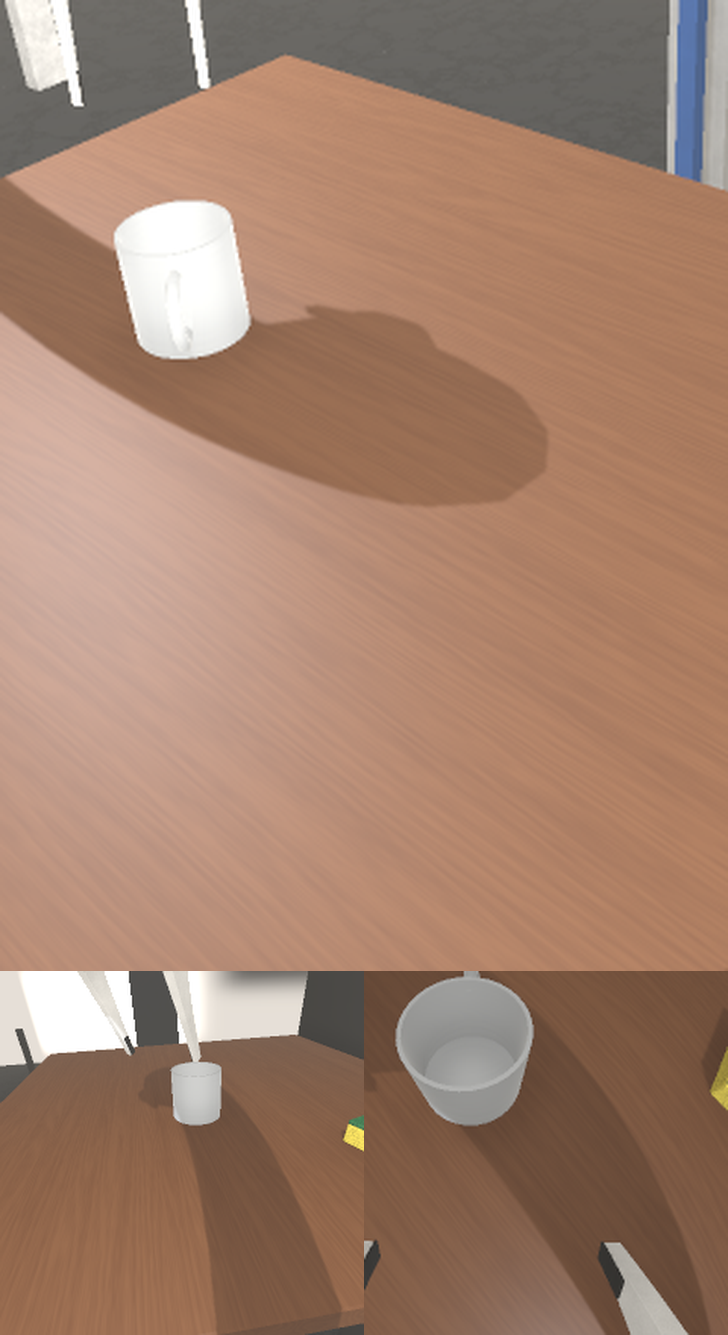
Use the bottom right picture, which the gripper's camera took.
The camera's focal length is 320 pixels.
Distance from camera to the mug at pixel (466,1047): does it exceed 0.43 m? no
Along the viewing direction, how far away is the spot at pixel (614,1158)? ~0.274 m
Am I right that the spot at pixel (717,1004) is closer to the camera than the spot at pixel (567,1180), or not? no
